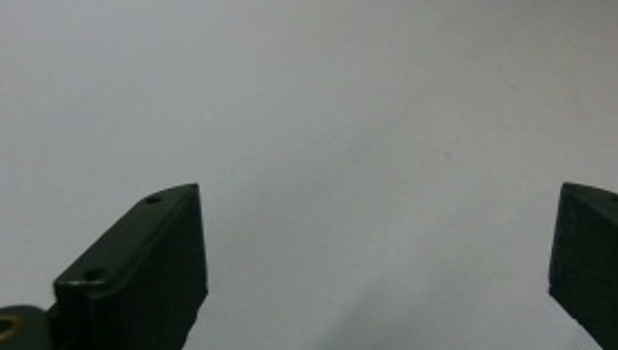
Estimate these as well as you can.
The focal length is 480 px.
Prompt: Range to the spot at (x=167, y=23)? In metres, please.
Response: approximately 0.254 m

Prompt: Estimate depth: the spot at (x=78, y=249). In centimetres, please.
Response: approximately 17.6 cm

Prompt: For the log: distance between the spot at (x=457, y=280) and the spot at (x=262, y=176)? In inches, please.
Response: approximately 3.2 in

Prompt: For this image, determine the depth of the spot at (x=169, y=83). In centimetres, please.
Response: approximately 22.6 cm

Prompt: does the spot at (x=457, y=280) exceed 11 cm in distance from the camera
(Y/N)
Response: Y

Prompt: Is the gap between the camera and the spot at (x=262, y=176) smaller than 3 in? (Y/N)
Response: N

